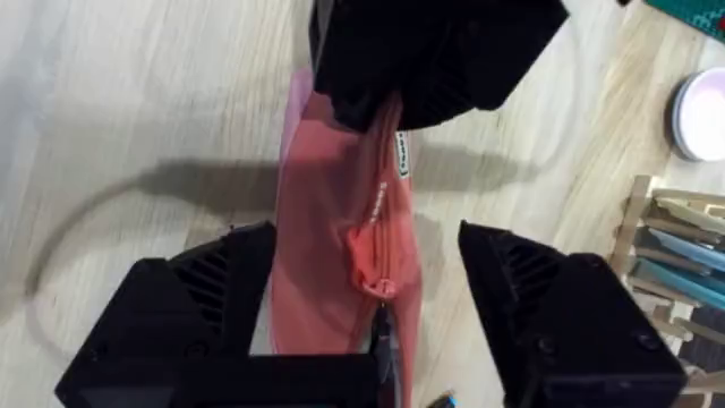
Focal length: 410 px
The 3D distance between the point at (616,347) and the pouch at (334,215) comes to 13.9 cm.
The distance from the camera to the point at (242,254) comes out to 15.0 cm.
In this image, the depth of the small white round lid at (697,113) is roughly 35.2 cm.
